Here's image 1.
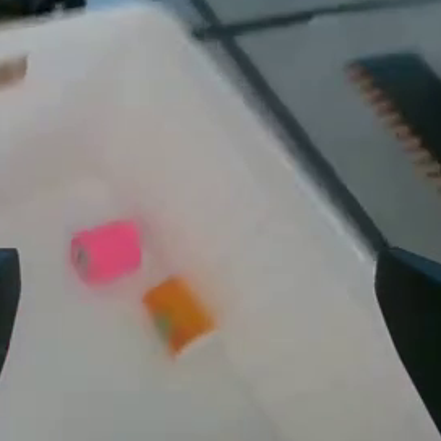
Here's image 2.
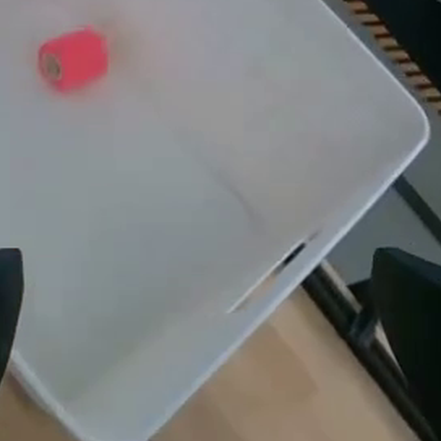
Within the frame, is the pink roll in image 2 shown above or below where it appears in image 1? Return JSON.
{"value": "above"}
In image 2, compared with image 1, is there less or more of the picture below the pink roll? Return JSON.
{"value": "more"}
